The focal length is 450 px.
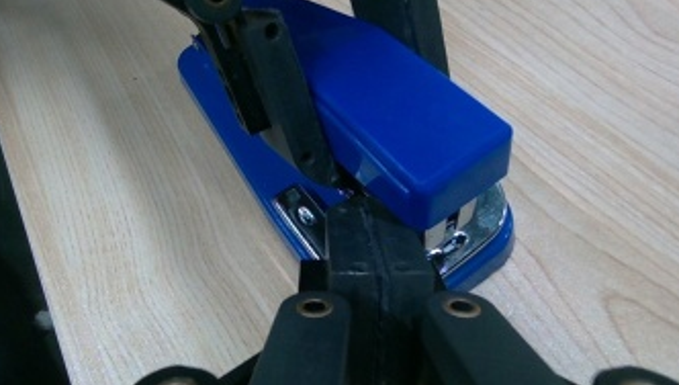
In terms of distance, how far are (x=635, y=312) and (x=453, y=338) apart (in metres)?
0.08

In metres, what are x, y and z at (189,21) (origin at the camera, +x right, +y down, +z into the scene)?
(-0.068, -0.077, 0.200)

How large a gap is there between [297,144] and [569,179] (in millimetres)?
90

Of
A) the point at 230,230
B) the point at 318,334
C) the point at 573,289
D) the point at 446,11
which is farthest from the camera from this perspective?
the point at 446,11

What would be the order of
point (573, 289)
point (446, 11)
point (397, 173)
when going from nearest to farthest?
1. point (397, 173)
2. point (573, 289)
3. point (446, 11)

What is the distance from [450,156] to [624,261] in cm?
7.7

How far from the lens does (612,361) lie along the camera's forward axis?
0.359 feet

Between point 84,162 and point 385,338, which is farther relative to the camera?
point 84,162

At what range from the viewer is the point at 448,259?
11.4cm

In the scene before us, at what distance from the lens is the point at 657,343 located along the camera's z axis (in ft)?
0.36

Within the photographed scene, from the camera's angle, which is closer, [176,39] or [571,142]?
[571,142]

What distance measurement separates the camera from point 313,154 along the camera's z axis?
97mm

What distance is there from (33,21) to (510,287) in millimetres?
242

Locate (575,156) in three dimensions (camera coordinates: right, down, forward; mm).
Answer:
(74, -11, 142)

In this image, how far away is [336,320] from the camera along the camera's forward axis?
60 millimetres

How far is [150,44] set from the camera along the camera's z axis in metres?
0.19

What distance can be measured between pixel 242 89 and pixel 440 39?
0.05m

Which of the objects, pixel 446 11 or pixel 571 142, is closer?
pixel 571 142

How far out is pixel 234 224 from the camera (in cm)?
14.1

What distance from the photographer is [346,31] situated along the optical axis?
0.10m

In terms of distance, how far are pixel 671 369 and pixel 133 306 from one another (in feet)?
0.47

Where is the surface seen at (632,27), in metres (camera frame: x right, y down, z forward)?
(0.108, -0.061, 0.169)

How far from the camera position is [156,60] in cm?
18.8
